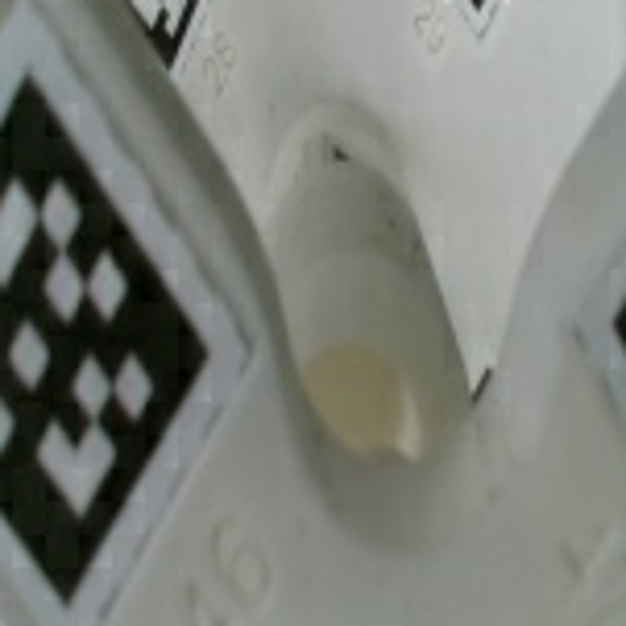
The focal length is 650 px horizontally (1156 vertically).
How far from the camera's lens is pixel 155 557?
63mm

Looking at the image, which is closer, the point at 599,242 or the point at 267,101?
the point at 599,242

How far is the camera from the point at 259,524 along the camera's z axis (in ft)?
0.21

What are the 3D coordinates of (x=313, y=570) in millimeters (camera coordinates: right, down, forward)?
(0, 14, 65)

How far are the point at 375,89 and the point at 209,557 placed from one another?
5.42 inches

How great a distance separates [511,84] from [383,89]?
3.7 centimetres

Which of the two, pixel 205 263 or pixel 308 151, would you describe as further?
pixel 308 151

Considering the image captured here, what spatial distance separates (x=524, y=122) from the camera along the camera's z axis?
189mm

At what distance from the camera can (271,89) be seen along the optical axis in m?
0.19

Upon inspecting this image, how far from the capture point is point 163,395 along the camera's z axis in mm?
59

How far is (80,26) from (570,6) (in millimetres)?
162

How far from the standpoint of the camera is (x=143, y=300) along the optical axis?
0.06m

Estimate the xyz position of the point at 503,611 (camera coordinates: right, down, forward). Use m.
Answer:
(0.019, 0.017, 0.066)

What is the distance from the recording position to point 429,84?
0.19m

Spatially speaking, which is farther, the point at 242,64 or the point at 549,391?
the point at 242,64

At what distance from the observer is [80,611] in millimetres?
64

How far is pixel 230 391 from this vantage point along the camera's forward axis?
6.0 cm

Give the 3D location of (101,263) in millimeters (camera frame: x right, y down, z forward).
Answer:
(-18, -2, 57)
